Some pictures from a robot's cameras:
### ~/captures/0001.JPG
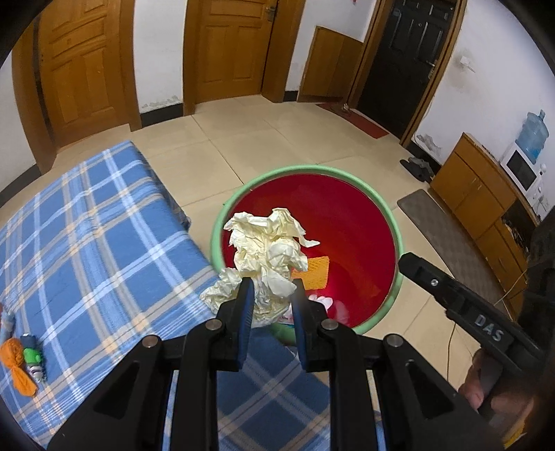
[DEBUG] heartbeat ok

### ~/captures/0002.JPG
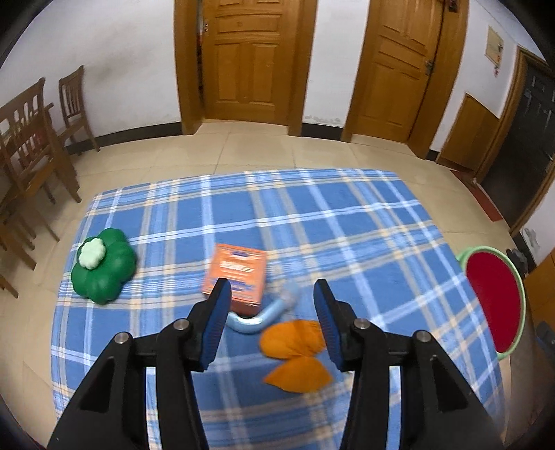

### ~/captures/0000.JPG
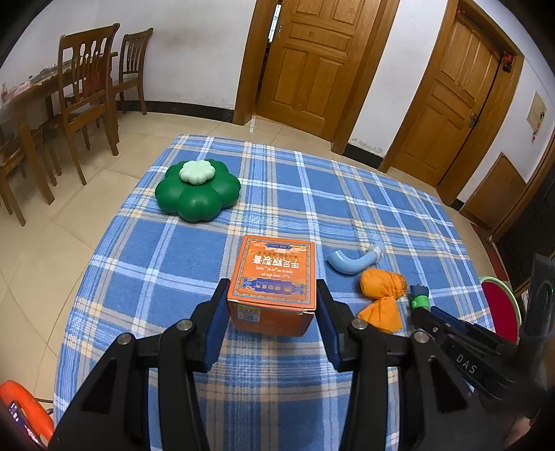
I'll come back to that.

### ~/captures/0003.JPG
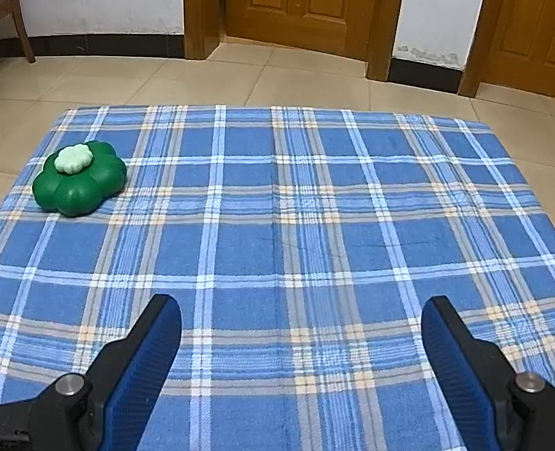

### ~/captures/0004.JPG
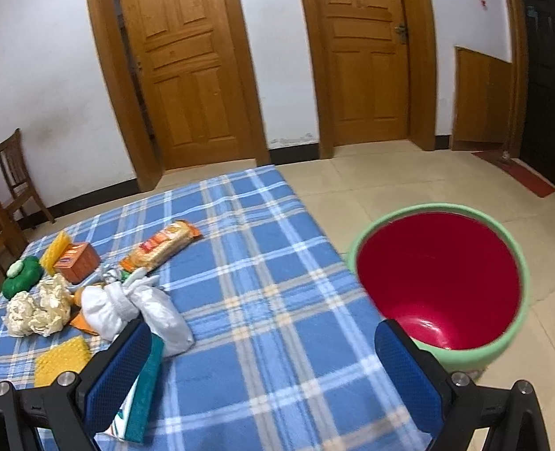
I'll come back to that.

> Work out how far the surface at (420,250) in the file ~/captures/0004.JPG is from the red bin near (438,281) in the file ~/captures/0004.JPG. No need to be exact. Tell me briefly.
Looks like 8cm.
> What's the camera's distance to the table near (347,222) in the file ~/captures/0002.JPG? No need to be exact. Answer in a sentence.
It's roughly 27cm from the lens.
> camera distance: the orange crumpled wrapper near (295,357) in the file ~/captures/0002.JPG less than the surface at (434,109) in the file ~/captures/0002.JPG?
yep
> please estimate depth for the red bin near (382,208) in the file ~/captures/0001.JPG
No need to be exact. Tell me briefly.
28cm or so.
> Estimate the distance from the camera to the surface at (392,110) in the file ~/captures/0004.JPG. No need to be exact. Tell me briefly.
196cm, roughly.
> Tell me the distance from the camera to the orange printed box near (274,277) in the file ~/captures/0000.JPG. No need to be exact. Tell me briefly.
Somewhere near 11cm.
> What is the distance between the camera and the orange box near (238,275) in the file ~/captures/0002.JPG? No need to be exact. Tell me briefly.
Depth: 16cm.
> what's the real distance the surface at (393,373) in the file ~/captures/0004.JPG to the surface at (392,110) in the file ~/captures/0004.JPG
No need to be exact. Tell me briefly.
Just about 232cm.
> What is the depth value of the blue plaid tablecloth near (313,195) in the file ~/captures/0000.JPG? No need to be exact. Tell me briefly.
Estimated at 28cm.
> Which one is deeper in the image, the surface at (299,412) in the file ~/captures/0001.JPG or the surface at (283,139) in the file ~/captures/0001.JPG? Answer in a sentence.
The surface at (283,139) in the file ~/captures/0001.JPG, it's more distant.
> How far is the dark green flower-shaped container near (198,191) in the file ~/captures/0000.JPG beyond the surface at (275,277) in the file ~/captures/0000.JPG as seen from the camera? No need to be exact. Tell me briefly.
Close to 9cm.
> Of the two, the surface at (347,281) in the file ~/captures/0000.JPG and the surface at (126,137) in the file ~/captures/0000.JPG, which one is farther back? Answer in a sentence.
The surface at (126,137) in the file ~/captures/0000.JPG is the more distant one.
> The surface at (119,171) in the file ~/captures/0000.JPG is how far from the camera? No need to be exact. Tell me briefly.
Looks like 104cm.
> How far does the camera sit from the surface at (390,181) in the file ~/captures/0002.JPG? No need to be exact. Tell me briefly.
Somewhere near 34cm.
